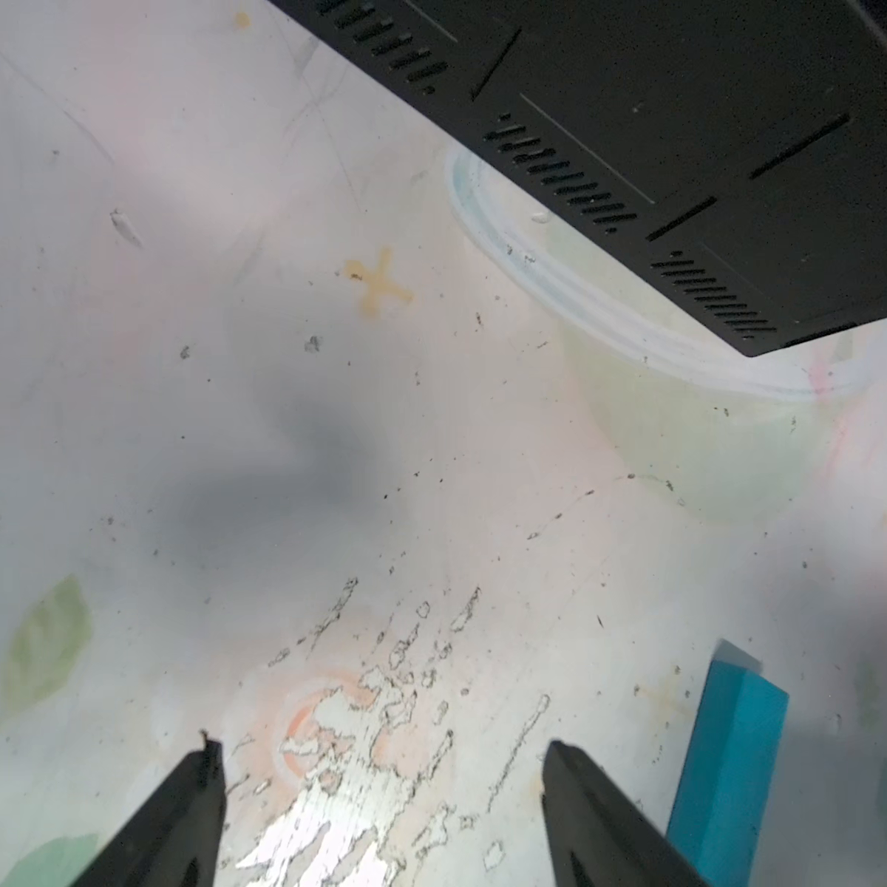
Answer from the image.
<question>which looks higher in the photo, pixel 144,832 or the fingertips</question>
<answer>the fingertips</answer>
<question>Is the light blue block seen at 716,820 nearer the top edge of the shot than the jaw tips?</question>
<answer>no</answer>
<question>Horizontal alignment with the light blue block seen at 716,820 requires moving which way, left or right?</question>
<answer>right</answer>
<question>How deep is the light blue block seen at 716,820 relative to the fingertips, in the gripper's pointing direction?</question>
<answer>approximately 45 millimetres</answer>
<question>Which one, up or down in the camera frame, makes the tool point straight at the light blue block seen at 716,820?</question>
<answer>down</answer>
